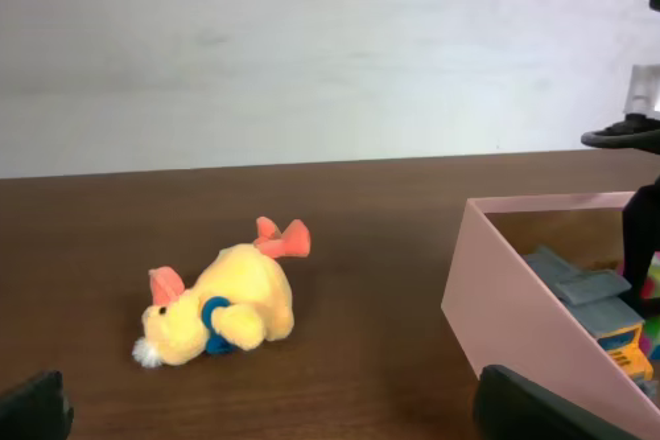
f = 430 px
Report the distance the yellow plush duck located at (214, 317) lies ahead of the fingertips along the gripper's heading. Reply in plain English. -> The remaining forward travel before the fingers are even with the yellow plush duck located at (214, 317) is 17 cm.
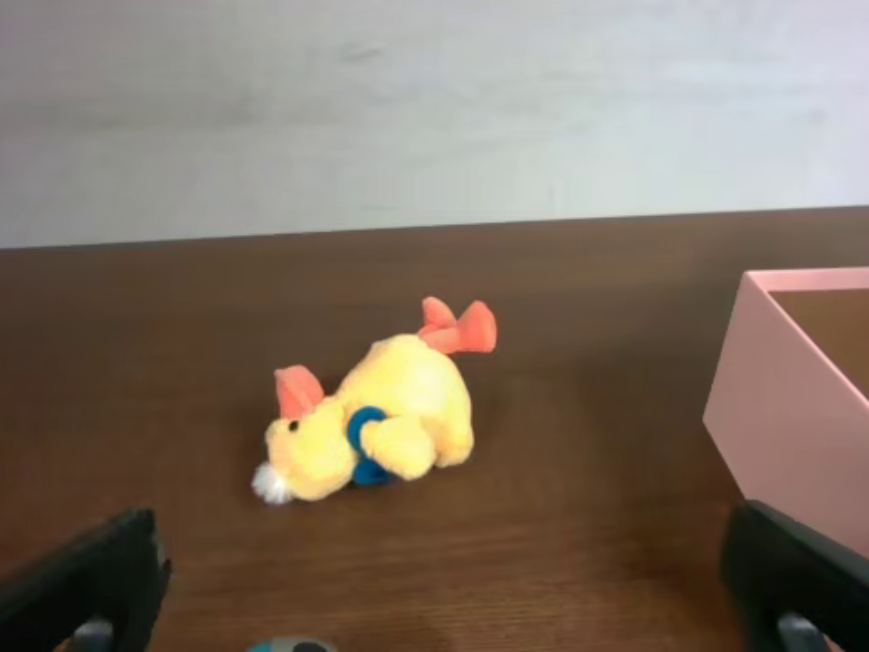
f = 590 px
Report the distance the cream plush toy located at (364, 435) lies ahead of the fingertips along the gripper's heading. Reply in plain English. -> The remaining forward travel before the fingers are even with the cream plush toy located at (364, 435) is 17 cm.
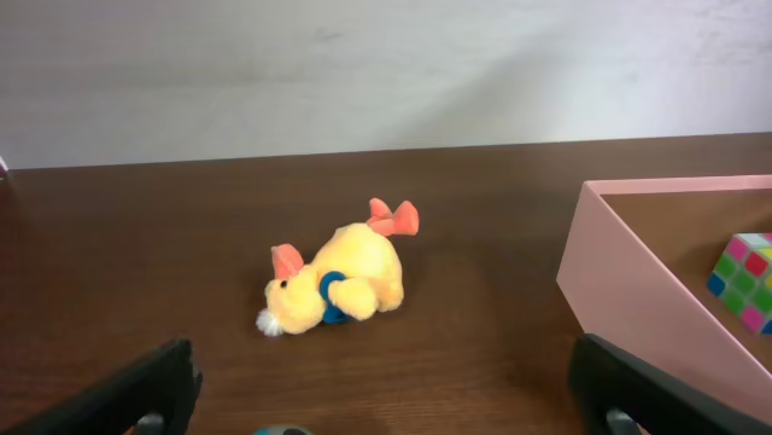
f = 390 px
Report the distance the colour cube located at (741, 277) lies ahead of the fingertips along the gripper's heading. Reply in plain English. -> The remaining forward travel before the fingers are even with the colour cube located at (741, 277) is 19 cm.
